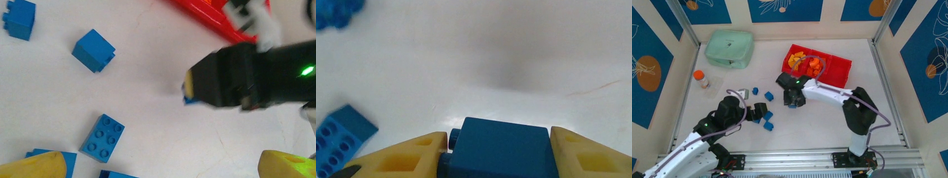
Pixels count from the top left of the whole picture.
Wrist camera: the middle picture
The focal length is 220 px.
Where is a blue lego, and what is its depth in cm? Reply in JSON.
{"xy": [500, 155], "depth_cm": 7.6}
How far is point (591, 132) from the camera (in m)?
0.15
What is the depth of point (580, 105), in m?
0.15
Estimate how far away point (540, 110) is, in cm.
15.3
